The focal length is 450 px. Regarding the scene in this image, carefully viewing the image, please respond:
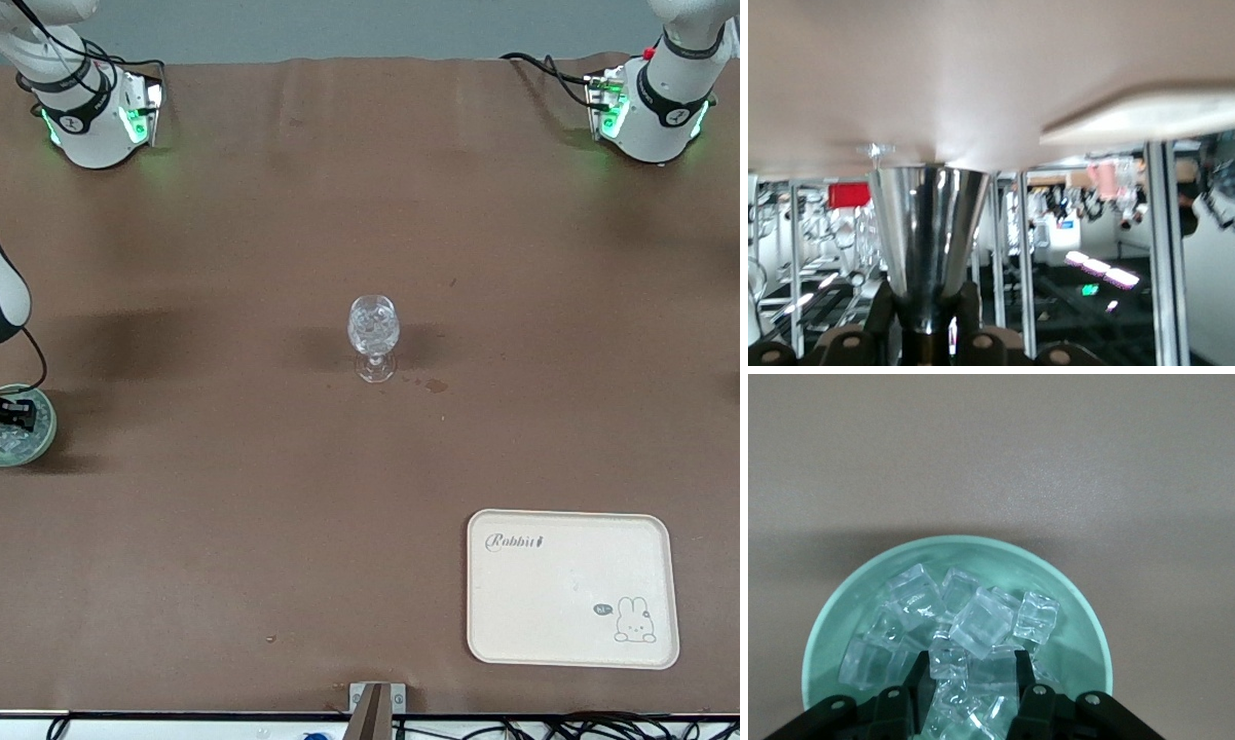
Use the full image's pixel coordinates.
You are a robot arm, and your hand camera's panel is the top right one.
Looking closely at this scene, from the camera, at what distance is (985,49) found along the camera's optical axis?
0.26 metres

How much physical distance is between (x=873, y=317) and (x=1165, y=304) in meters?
0.76

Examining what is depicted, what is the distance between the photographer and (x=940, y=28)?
0.730 ft

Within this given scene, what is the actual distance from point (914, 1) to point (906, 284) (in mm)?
119

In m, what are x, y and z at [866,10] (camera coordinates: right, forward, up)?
(-0.055, 0.192, 0.077)

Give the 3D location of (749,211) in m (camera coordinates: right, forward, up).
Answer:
(-0.681, 1.229, -0.080)

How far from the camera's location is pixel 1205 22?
0.789 feet

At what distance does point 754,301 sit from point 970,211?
50.08 inches

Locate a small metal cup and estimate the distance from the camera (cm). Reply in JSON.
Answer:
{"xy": [928, 224], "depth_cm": 13.7}

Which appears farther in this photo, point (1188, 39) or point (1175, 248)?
point (1175, 248)

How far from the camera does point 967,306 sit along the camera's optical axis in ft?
0.47

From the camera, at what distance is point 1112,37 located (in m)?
0.25

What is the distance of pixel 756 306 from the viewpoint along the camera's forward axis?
1206mm

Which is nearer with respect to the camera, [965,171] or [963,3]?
[965,171]

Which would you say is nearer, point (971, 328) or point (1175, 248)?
point (971, 328)

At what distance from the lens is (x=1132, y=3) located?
206 mm

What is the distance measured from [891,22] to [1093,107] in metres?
0.31

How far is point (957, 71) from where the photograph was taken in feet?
1.01
